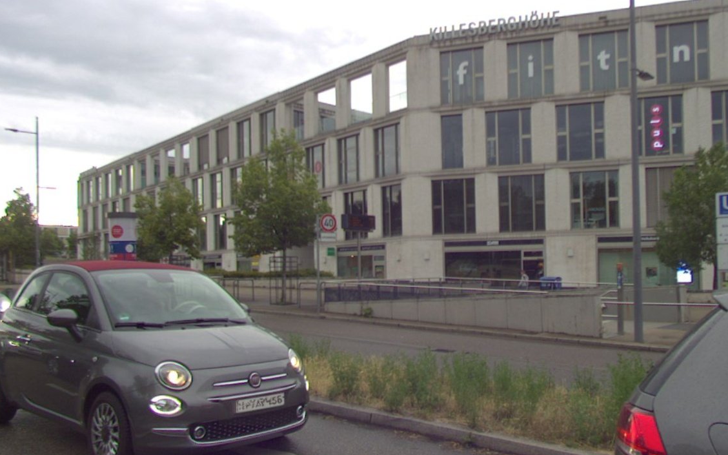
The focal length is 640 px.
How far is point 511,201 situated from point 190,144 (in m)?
39.7

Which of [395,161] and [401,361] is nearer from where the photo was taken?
[401,361]

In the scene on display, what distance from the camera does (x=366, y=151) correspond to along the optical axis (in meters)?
44.4

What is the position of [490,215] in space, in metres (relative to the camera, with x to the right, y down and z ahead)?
(7.76, -0.68, 38.92)

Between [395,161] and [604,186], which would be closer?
[604,186]

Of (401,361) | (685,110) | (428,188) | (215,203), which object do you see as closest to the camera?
(401,361)

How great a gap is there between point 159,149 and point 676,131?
183 feet

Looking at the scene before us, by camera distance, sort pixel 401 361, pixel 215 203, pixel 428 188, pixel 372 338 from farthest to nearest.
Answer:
pixel 215 203
pixel 428 188
pixel 372 338
pixel 401 361

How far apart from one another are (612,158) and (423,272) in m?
12.9

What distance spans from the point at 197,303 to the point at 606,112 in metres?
35.5

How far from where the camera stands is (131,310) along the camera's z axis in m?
6.07

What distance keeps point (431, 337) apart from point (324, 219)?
687 centimetres

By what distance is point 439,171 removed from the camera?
40.2 meters

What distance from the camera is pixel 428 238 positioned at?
132ft

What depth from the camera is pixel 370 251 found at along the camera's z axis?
143 feet

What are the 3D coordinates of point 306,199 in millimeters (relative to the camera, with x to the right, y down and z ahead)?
(-2092, -986, 23952)

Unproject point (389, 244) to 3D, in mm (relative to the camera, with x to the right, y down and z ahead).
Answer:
(1706, 1132, 42190)

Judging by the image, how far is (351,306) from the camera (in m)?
20.3

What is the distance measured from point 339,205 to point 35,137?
777 inches

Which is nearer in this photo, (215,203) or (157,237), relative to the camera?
(157,237)

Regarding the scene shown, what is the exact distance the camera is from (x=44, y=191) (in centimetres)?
4097

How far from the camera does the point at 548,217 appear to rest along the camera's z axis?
124 feet

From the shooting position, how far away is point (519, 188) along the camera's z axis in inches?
1523
